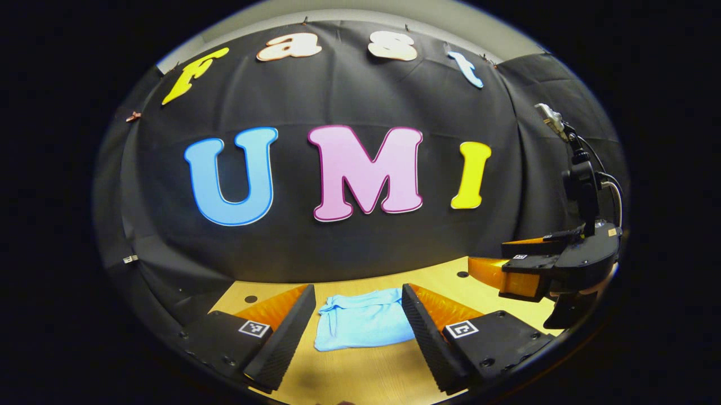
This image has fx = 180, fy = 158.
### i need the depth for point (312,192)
49.5 cm

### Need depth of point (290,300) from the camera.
10.8 cm

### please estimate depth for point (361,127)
48.3 cm

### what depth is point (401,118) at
50.1 cm

